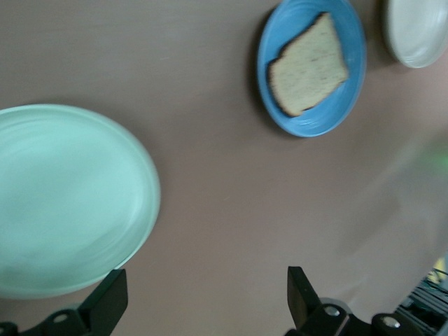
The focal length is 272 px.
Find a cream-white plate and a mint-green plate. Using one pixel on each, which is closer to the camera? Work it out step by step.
Cream-white plate: pixel (420, 31), depth ≈ 50.0 cm
Mint-green plate: pixel (63, 203), depth ≈ 29.0 cm
Compare the depths: 29.0 < 50.0
Closer: mint-green plate
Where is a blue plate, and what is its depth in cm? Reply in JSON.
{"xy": [329, 115], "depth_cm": 43.1}
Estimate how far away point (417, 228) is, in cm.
69.7
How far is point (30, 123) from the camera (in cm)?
25.4
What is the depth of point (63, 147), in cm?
27.6
